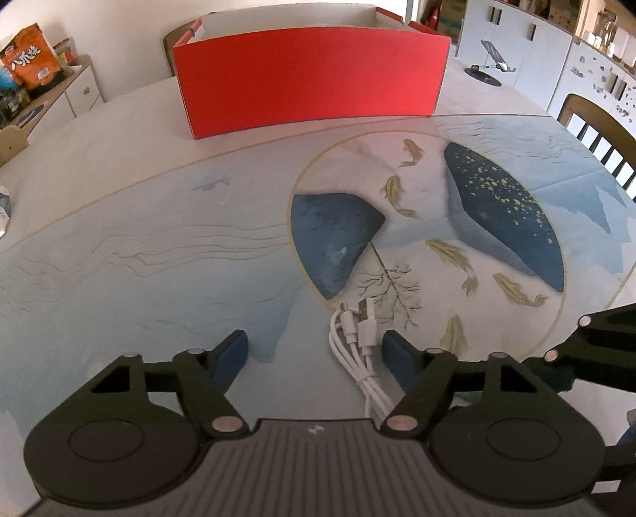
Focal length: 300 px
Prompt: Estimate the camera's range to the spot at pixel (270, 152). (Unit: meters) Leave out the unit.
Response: 0.261

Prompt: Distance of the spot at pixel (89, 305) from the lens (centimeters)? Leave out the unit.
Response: 17.3

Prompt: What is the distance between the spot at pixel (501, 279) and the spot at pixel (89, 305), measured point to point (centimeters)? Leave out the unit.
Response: 30.4

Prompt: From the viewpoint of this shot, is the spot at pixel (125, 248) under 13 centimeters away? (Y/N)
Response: N.

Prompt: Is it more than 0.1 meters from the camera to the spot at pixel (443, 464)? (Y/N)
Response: N.

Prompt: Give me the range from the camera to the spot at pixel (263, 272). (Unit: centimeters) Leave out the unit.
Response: 19.0

